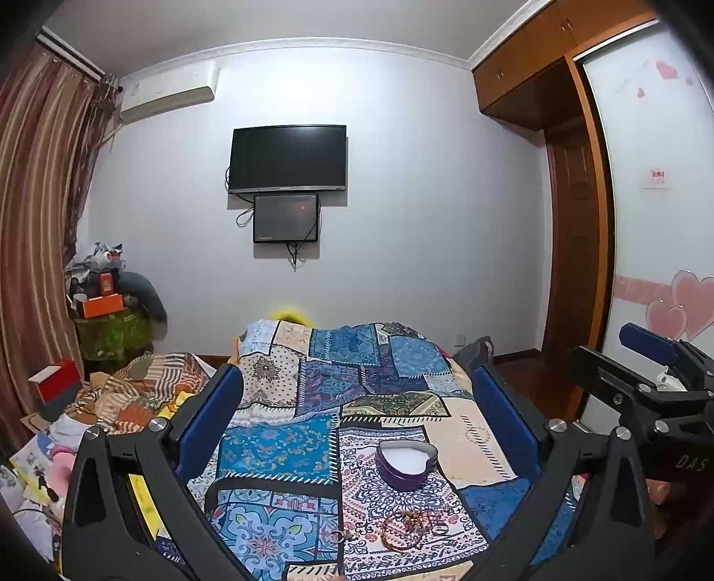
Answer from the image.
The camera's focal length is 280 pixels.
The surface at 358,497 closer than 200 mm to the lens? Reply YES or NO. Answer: NO
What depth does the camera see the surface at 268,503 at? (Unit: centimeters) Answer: Looks like 27.6 cm.
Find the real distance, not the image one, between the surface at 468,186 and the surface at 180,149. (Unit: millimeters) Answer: 2084 mm or so.
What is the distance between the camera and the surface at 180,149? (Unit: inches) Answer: 56.8 in, roughly.
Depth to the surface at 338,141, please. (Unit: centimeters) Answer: About 154.5 cm from the camera.
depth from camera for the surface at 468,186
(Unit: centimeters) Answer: It's roughly 178.5 cm from the lens.
